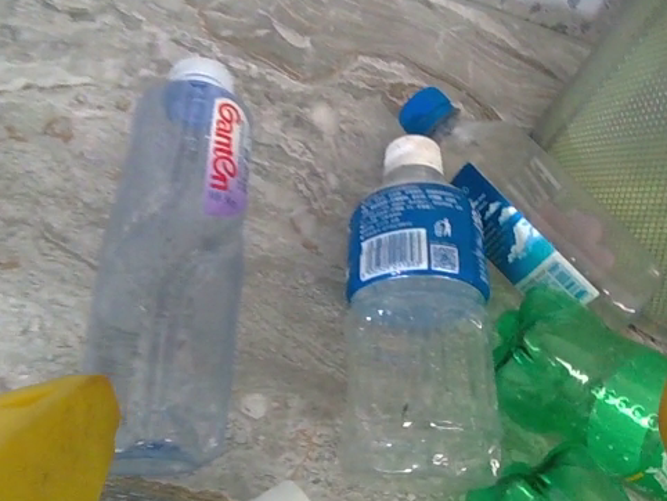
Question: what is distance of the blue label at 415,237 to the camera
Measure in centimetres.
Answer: Around 22.5 centimetres.

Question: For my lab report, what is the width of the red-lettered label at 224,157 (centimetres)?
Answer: Around 1.7 centimetres.

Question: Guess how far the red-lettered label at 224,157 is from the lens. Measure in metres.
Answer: Around 0.229 metres.

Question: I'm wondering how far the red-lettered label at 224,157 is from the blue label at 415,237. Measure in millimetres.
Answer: Around 87 millimetres.

